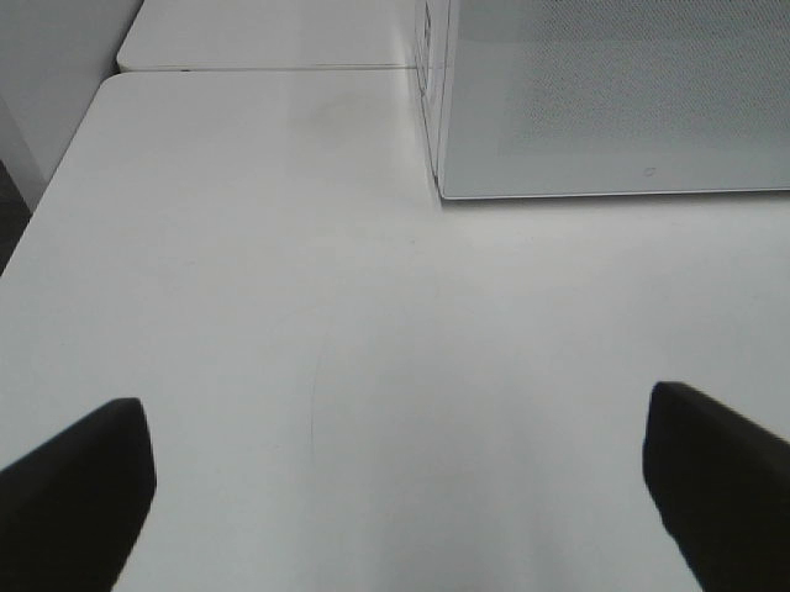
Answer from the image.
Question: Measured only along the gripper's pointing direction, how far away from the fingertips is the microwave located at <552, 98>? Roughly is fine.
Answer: About 15 inches.

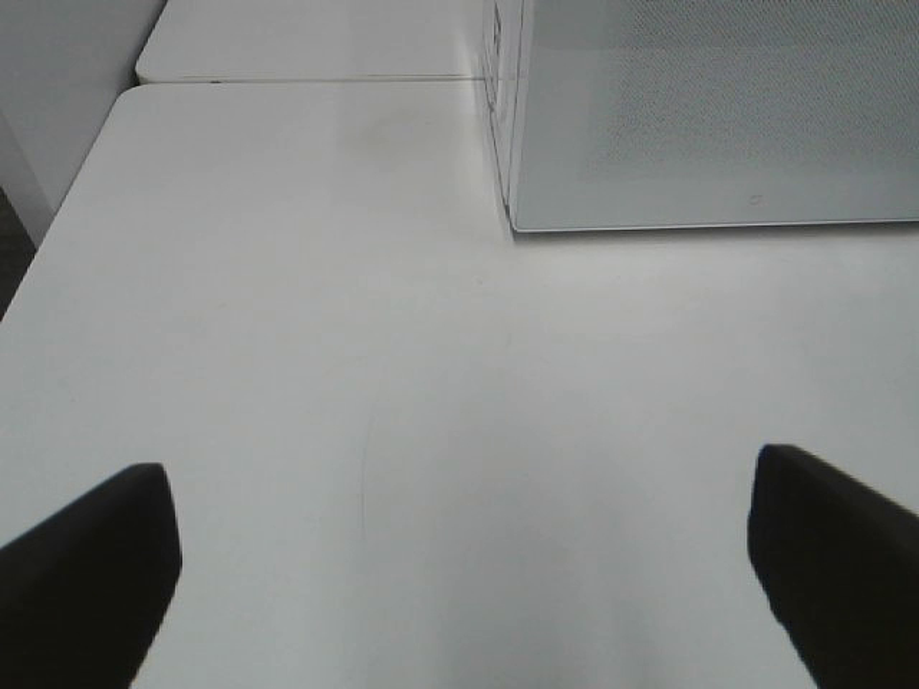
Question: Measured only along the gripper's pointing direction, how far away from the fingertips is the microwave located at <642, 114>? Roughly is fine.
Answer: About 15 inches.

